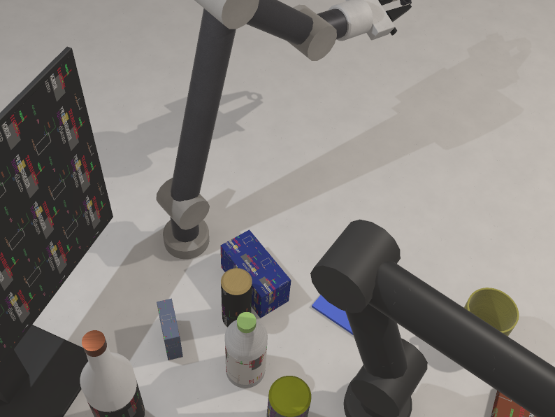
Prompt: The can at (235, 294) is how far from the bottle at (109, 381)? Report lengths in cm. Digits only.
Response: 27.1

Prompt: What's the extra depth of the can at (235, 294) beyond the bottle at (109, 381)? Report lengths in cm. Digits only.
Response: 19.4

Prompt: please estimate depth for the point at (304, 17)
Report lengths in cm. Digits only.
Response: 111.7

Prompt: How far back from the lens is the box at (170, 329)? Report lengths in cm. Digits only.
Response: 113.6

